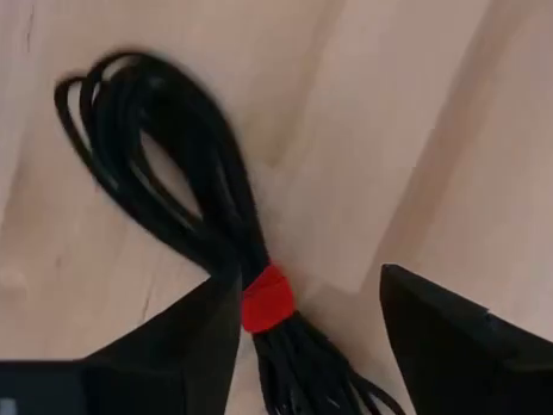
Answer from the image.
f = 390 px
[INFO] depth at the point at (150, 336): 6.4 centimeters.
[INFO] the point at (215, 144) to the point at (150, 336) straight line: 7.5 centimeters.
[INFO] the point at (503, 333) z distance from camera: 6.5 centimeters.
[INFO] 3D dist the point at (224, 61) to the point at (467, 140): 8.7 centimeters.
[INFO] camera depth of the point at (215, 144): 12.6 centimeters.
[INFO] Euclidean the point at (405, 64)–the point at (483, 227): 6.4 centimeters.
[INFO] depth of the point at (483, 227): 13.7 centimeters.
